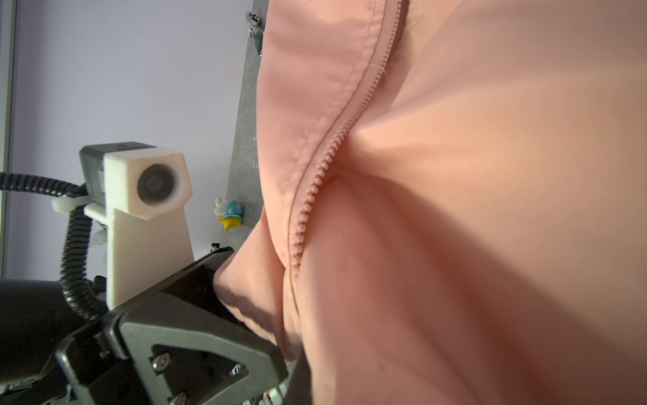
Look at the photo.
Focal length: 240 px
Question: I'd like to know which is nearer the camera: the surface at 49,109 or the surface at 360,56. Tell me briefly.
Answer: Closer: the surface at 360,56

Question: Checking: how far is the surface at 247,131 from my camera right now (m)? Tell me briefly.
Answer: Looks like 0.506m.

Question: Distance of the surface at 70,229 from the lens (m)? Answer in a sentence.
Answer: Its depth is about 0.134m.

Question: What's the distance from my viewpoint to the surface at 138,308 (m)? Answer in a sentence.
Answer: I'd say 0.118m.

Question: Need depth of the surface at 111,389 from the camera. Answer in m. Tell me briefly.
Answer: Roughly 0.113m.

Question: What is the distance between the camera and the surface at 168,280 (m)? Tell me briefly.
Answer: Roughly 0.145m.

Question: distance between the surface at 360,56 and the surface at 70,229 (m)? Tell me briefly.
Answer: Straight line: 0.176m.

